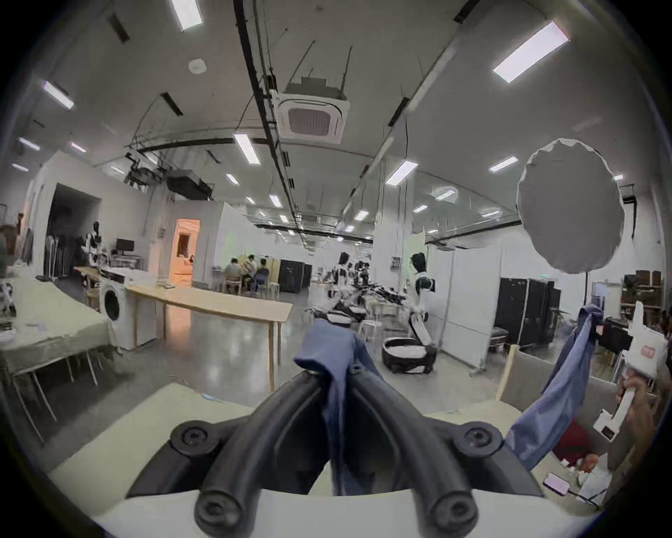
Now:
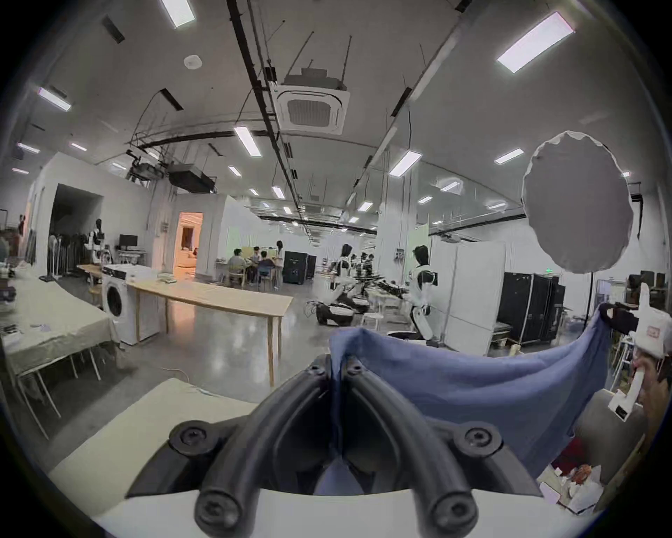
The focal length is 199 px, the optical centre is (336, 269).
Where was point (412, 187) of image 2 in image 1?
[408, 197]
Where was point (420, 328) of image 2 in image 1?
[418, 334]
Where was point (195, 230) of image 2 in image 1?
[191, 238]
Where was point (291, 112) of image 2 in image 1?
[291, 121]
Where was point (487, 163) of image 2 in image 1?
[482, 172]
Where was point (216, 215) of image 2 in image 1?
[213, 222]
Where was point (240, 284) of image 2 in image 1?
[237, 292]
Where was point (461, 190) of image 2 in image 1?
[456, 198]
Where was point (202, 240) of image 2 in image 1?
[199, 247]
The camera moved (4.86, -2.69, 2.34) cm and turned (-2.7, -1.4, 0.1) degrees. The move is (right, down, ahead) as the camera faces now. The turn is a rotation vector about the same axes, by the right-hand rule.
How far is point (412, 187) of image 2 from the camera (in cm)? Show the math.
In image 1: (408, 197)
Lens distortion: too large to triangulate
Estimated depth ≈ 568.2 cm
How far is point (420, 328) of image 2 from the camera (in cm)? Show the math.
In image 1: (418, 334)
Lens distortion: too large to triangulate
Estimated depth ≈ 233.6 cm
